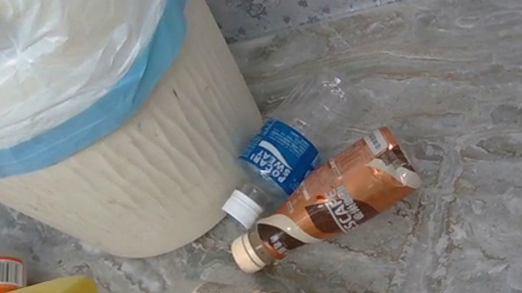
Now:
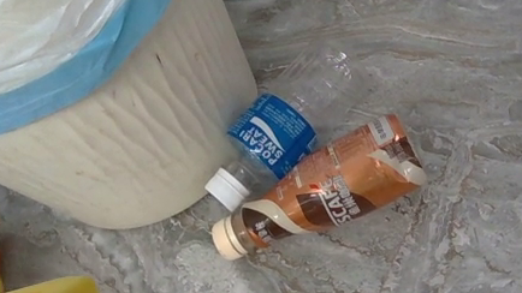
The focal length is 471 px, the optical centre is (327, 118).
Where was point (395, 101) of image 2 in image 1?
[388, 117]
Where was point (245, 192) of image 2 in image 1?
[259, 210]
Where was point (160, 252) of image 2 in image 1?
[185, 274]
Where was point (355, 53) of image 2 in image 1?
[348, 78]
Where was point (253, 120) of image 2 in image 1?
[261, 144]
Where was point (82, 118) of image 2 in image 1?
[113, 149]
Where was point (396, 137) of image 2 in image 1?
[389, 146]
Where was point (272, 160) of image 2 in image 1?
[281, 178]
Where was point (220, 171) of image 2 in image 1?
[235, 192]
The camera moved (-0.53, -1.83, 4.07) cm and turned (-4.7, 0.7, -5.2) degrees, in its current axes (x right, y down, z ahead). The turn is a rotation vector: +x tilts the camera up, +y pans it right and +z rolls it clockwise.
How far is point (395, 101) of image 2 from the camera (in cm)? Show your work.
Same point in image 1: (388, 117)
Lens distortion: small
Without the rotation = (388, 117) rotated by (4.7, -0.7, 5.2) degrees = (384, 84)
Parallax in y = 84 - 101 = -17 px
Pixels from centre = 84 - 118 = -34 px
Depth = (focal length * move down - pixels from centre * move ahead) / parallax = (471 * (-1.83) - (-34) * 4.07) / (-17) = (-861.93 - (-138.38)) / (-17) = -723.55 / (-17) = 42.6 cm
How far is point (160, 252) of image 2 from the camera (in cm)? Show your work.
Same point in image 1: (185, 274)
Lens distortion: small
Without the rotation = (185, 274) rotated by (4.7, -0.7, 5.2) degrees = (170, 219)
Parallax in y = 219 - 252 = -33 px
Pixels from centre = 219 - 118 = 101 px
Depth = (focal length * move down - pixels from centre * move ahead) / parallax = (471 * (-1.83) - 101 * 4.07) / (-33) = (-861.93 - 411.07) / (-33) = -1273 / (-33) = 38.6 cm
